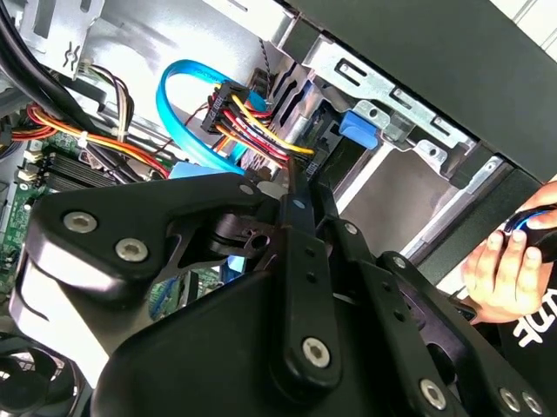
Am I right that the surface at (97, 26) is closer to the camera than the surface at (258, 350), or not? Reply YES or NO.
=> NO
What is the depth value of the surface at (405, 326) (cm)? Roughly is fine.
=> 8 cm
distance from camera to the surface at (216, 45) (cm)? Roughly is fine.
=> 27 cm
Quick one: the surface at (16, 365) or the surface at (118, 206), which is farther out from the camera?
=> The surface at (16, 365)
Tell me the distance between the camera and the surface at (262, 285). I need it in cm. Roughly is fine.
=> 8 cm
